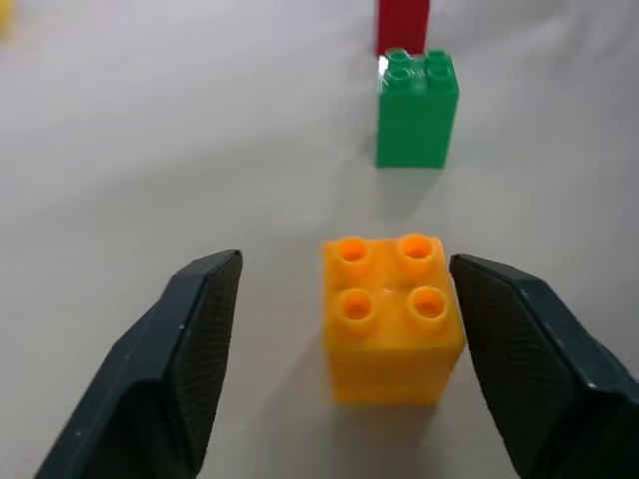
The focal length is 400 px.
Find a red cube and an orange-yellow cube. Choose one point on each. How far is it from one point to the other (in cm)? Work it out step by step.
Red cube: pixel (402, 22), depth ≈ 22.5 cm
Orange-yellow cube: pixel (392, 316), depth ≈ 9.2 cm
Offset in the image plane ≈ 14.8 cm
Depth offset = 22.5 − 9.2 = 13.3 cm
Distance = √(offset in the image plane² + depth offset²) = √(14.8² + 13.3²) = 19.9 cm
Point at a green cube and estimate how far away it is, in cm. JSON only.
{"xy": [415, 107], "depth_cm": 16.1}
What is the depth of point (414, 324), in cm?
8.7
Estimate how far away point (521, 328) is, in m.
0.072
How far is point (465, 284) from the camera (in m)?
0.100
